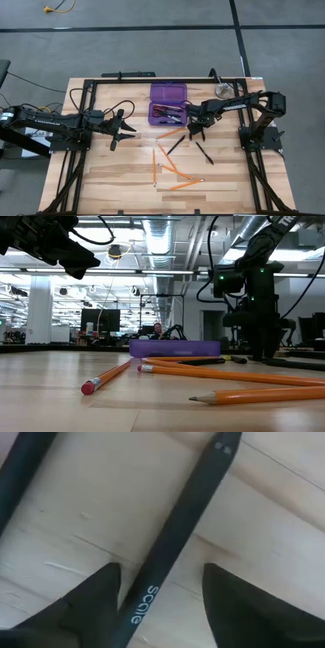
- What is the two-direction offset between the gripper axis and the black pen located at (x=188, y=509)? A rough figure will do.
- The move is 1 centimeter right and 3 centimeters up.
